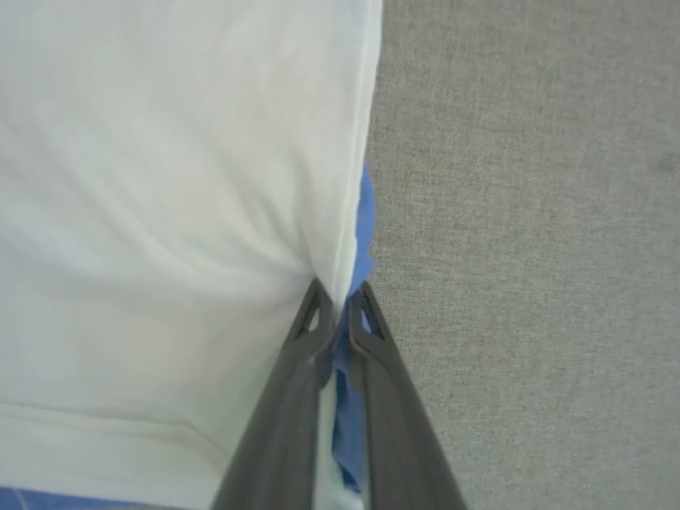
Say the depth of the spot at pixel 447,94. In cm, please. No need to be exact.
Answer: 13 cm
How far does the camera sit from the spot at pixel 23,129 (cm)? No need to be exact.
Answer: 10 cm
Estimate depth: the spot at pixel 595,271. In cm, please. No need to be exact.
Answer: 15 cm
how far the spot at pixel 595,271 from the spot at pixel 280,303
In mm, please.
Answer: 131 mm
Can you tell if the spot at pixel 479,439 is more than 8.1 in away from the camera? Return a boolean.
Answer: false
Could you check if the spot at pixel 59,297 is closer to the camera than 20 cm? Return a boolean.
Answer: true
